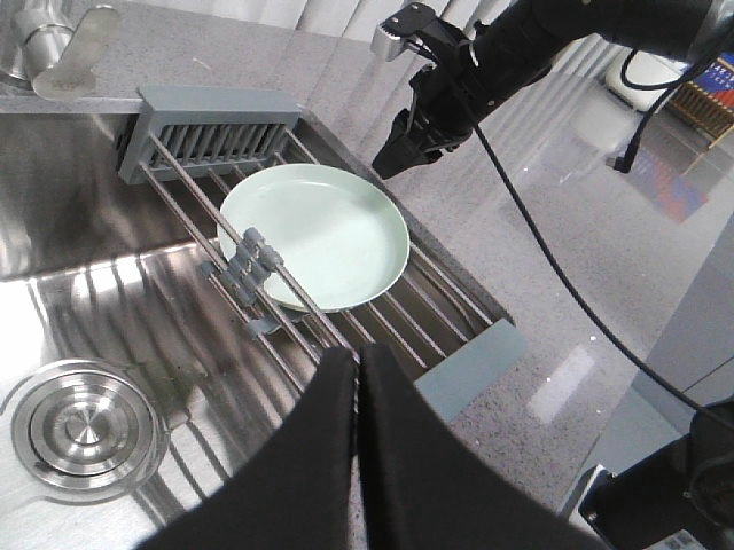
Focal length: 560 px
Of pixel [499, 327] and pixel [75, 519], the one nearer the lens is pixel [75, 519].
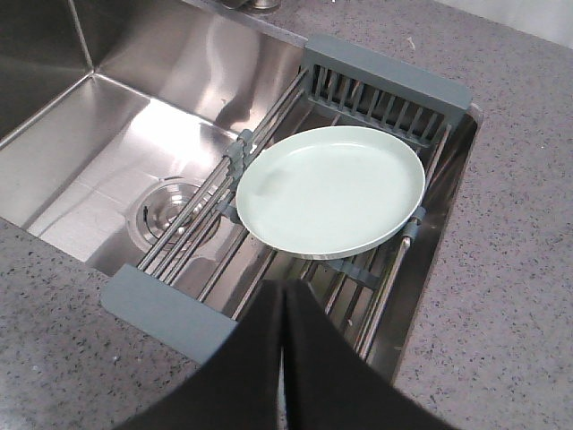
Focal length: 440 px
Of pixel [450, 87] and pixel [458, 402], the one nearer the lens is pixel [458, 402].
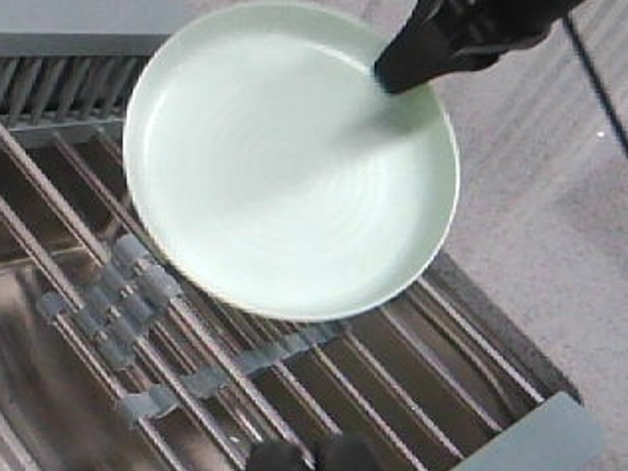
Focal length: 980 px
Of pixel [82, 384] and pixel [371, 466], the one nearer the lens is pixel [371, 466].
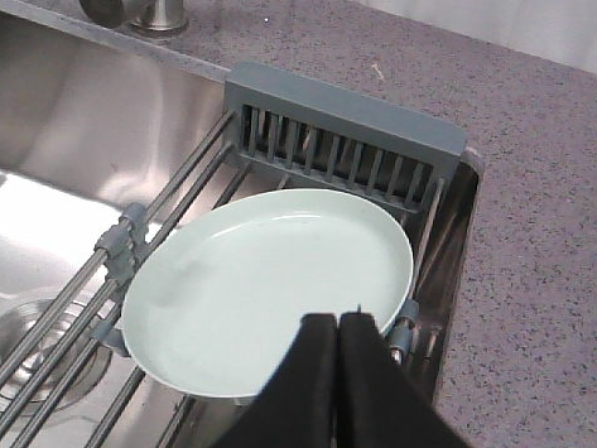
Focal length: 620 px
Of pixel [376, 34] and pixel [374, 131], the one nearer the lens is pixel [374, 131].
